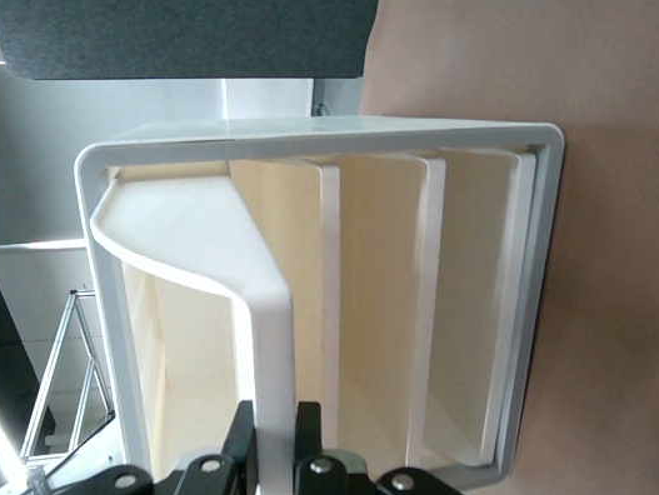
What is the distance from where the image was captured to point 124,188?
243 millimetres

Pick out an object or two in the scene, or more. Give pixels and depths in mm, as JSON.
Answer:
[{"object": "lip", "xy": [271, 346], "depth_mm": 135}]

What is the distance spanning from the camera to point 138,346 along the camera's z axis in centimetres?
27.4

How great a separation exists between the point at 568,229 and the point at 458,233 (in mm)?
70

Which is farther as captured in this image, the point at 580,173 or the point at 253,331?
the point at 580,173

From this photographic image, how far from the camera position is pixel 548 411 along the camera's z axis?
348mm

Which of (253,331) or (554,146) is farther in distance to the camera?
(554,146)

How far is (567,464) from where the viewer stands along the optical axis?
329 millimetres

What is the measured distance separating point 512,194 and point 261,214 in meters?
0.179

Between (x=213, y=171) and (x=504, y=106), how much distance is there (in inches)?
9.23

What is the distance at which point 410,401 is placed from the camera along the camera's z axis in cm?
35.4

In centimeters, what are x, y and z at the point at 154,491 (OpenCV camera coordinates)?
(-4.1, 5.7, 10.9)

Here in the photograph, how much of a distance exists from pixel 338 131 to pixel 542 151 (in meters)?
0.135

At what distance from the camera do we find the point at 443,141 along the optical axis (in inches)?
11.45

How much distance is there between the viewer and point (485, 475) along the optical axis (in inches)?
15.44

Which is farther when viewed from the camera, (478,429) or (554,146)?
(478,429)

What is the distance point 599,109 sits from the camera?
290 millimetres

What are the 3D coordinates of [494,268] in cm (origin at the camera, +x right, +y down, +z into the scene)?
(12.1, 1.5, 36.0)
